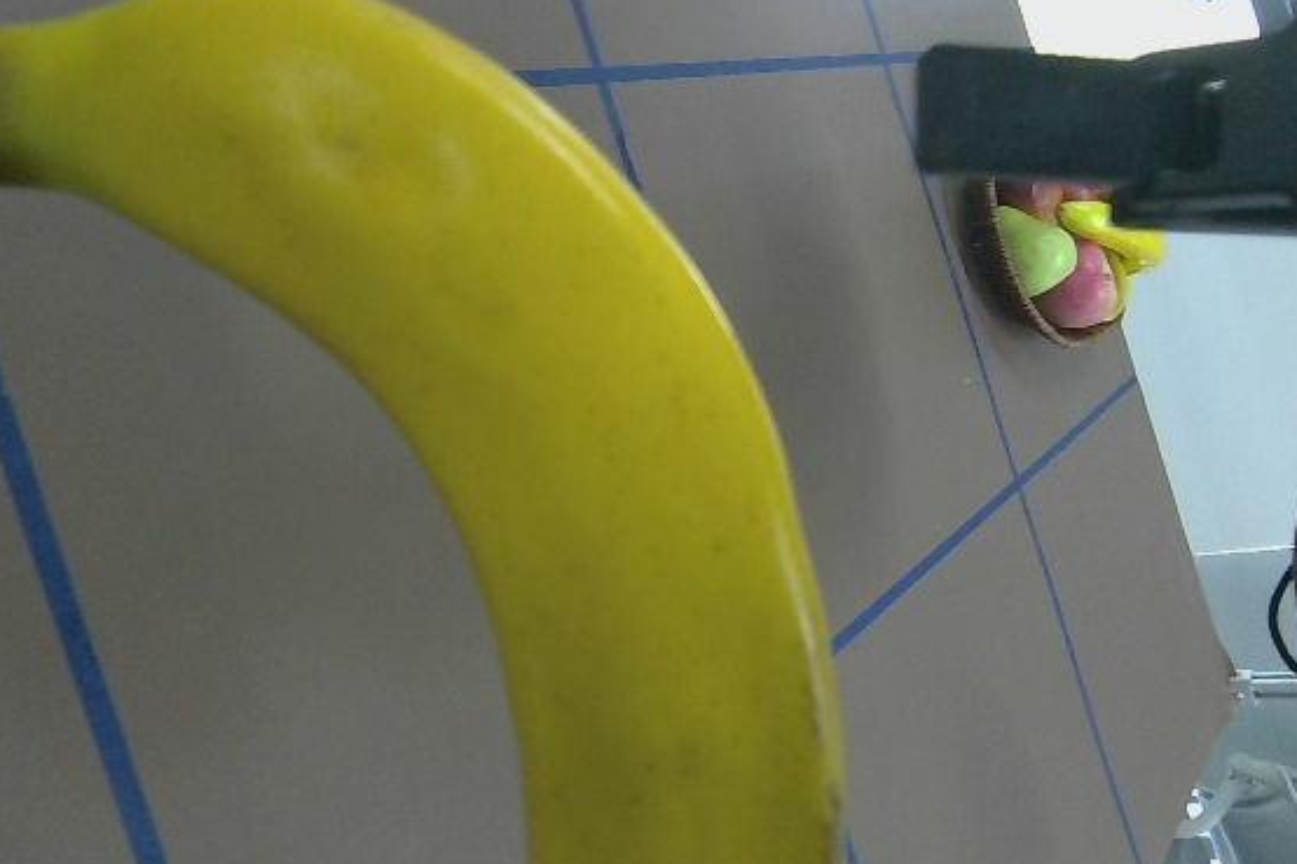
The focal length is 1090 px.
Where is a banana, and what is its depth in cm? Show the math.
Position in the image: (293, 129)
Edges: (87, 11), (839, 827)
Apparent size = √((839 − 87)² + (827 − 11)²) = 1110 px
Physical size ≈ 12.8 cm
Depth = focal length × physical size / apparent size = 1090 × 12.8 / 1110 = 12.6 cm
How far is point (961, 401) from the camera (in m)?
0.933
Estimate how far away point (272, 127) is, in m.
0.117
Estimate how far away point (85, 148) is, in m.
0.126
